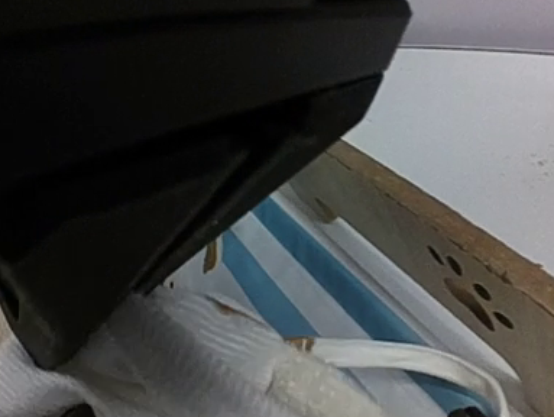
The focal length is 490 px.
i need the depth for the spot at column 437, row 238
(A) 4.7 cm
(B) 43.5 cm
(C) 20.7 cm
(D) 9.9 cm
(C) 20.7 cm
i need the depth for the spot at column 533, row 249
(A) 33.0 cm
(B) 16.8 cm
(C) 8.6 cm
(A) 33.0 cm
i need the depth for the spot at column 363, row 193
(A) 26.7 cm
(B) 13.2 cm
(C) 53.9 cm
(A) 26.7 cm
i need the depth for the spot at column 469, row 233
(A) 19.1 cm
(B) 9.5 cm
(A) 19.1 cm
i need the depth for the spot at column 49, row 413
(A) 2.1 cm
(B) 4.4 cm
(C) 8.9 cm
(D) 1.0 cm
(C) 8.9 cm
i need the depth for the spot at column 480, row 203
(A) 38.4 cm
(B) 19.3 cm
(A) 38.4 cm
